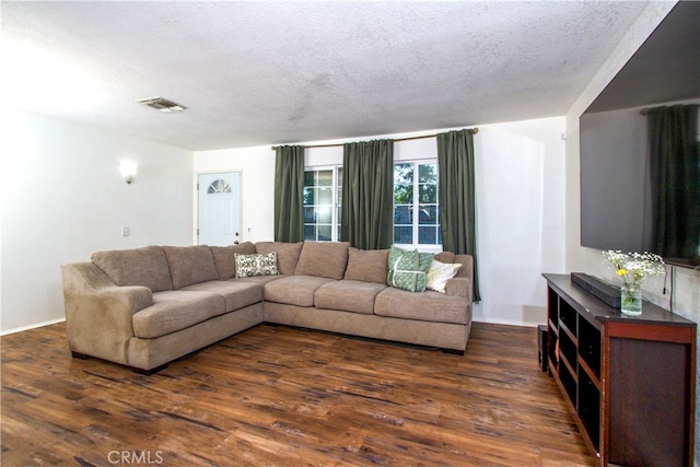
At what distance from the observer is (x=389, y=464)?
159 centimetres

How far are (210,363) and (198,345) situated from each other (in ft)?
0.84

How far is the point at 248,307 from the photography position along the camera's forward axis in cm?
357

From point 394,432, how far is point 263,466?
0.73m

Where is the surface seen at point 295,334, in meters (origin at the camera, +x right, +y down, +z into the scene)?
(-0.60, 1.12, 3.57)

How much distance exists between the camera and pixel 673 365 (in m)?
1.39

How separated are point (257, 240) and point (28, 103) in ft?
10.1

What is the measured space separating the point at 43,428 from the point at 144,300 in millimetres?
990

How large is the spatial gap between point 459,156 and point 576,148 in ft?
3.89

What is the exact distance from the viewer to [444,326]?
299 cm

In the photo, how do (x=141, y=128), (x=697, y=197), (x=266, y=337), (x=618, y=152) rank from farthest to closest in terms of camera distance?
(x=141, y=128) > (x=266, y=337) > (x=618, y=152) > (x=697, y=197)

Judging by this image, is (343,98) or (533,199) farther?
(533,199)

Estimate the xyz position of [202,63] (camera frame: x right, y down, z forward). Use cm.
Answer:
(-113, -130, 245)

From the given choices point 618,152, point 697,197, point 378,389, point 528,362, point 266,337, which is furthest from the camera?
point 266,337

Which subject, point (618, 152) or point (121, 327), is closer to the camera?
point (618, 152)

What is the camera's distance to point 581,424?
1.72m

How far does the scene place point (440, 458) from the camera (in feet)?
5.34

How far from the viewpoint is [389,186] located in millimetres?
4312

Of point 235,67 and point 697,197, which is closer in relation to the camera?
point 697,197

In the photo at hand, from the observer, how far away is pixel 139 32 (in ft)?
6.68

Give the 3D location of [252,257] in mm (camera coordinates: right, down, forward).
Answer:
(-1324, 325, 4320)

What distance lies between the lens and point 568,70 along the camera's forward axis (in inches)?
100

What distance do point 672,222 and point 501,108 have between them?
2321 mm
